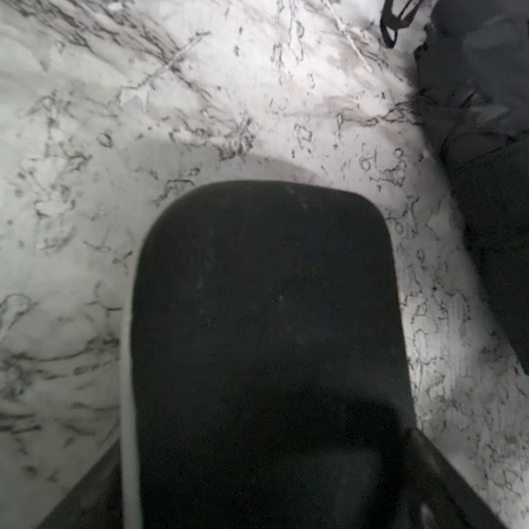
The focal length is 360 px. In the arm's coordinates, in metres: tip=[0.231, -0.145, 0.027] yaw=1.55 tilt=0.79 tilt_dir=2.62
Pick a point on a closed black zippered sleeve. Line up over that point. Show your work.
Closed black zippered sleeve: at (524, 179)
Going straight down, the gripper lands at: (262, 447)
Gap right in the image ≈ 0.106 m
Gap up in the image ≈ 0.081 m
Image right, in the arm's axes = (cos(yaw), sin(yaw)) = (cos(1.55), sin(1.55)) = (0.021, 1.000)
Image up, in the arm's axes = (-sin(yaw), cos(yaw)) = (-1.000, 0.021)
Move = gap right × image right + gap up × image up = 0.106 × (0.021, 1.000) + 0.081 × (-1.000, 0.021) = (-0.079, 0.108) m
Target = tip + move = (0.231, -0.145) + (-0.079, 0.108) = (0.152, -0.037) m
Distance to move = √((-0.079)² + 0.108²) = 0.134 m
Already lined up (within 0.02 m)? 0.134 ≥ 0.02, so no
